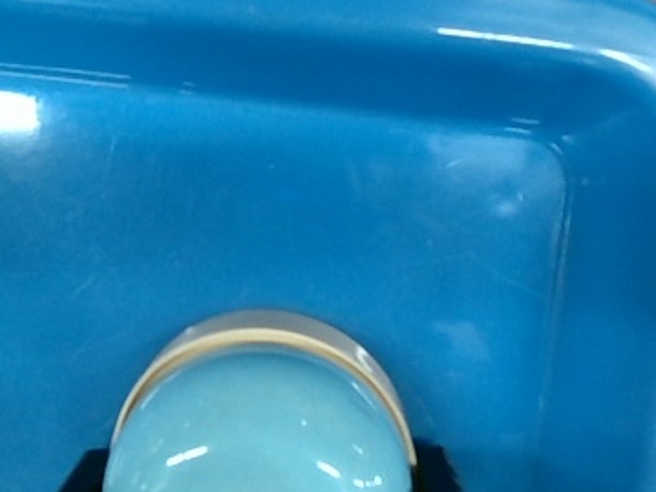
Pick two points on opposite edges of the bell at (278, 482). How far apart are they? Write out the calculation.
Physical span: about 5.7 cm
Edge pixels: (103, 482), (412, 482)
Apparent span = 412 - 103 = 309 px
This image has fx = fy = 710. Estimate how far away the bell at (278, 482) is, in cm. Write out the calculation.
Distance = focal length * physical span / apparent span = 710 * 5.7 / 309 = 13.1 cm
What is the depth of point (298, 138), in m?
0.15
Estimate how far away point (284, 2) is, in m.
0.12
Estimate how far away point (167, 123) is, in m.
0.15
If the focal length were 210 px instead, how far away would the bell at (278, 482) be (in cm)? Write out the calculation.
Distance = focal length * physical span / apparent span = 210 * 5.7 / 309 = 3.9 cm
